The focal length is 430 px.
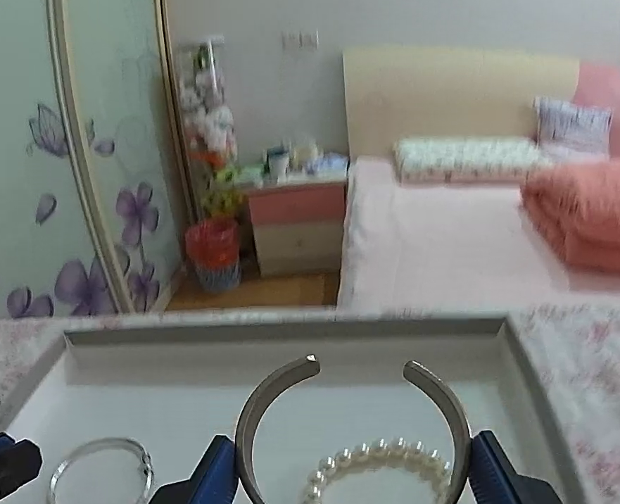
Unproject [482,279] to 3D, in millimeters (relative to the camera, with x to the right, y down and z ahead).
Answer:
(409, 58, 979)

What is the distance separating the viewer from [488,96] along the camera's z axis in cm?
188.2

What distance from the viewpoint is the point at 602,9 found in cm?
163.7

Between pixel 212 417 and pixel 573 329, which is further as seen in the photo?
pixel 573 329

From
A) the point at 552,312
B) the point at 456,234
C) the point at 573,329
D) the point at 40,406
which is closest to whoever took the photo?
the point at 40,406

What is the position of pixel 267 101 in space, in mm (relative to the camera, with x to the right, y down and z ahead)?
(-221, -766, 2099)

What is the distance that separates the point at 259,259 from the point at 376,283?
1117mm

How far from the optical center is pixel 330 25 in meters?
1.92

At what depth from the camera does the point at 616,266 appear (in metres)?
0.91

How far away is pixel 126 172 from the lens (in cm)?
170.9

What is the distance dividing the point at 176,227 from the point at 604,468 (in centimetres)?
217.9

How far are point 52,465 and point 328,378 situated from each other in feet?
0.62

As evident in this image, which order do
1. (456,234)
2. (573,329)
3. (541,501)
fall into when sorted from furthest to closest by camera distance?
(456,234) → (573,329) → (541,501)

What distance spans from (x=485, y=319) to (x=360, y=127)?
74.49 inches

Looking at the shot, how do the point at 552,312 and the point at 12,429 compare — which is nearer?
the point at 12,429

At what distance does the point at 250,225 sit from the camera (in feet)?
6.95

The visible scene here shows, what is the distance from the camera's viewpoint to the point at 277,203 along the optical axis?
6.386 feet

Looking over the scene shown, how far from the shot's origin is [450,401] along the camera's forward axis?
0.379ft

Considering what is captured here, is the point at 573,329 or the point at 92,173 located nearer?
the point at 573,329

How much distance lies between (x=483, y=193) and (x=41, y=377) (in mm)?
1557

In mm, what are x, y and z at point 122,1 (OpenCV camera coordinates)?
(-855, -1161, 1587)

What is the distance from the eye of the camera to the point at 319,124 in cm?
211.9

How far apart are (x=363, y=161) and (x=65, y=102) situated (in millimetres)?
1355
